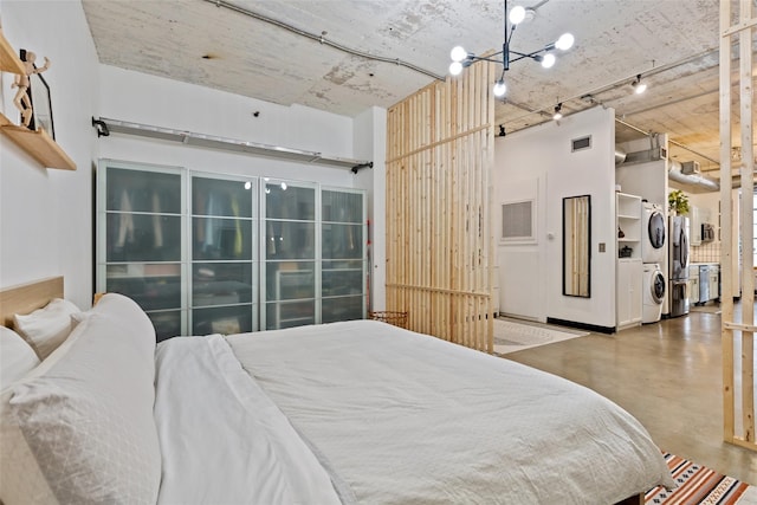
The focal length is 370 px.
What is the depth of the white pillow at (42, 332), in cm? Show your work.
Endpoints: (25, 341), (71, 302)
Actual span ~ 20.8 cm
Span in pixels = sqrt((71 - 25)**2 + (341 - 302)**2) = 60 px
Distance from the camera = focal length * actual span / span in pixels = 370 * 20.8 / 60 = 128.3 cm
